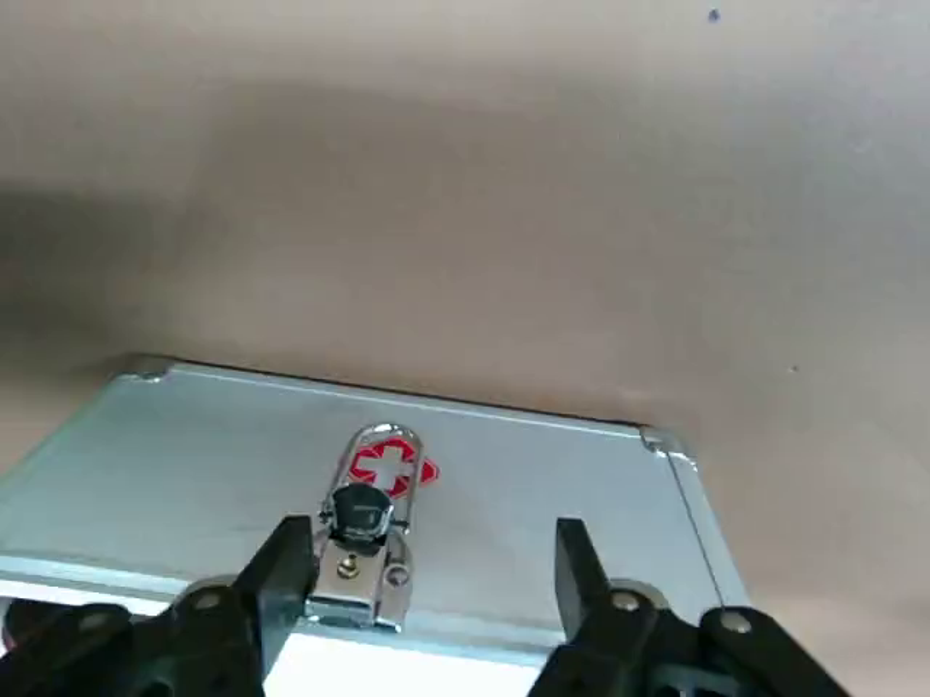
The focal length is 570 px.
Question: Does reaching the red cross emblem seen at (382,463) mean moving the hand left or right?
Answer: left

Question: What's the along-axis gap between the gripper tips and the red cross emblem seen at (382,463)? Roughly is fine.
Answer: about 4 centimetres

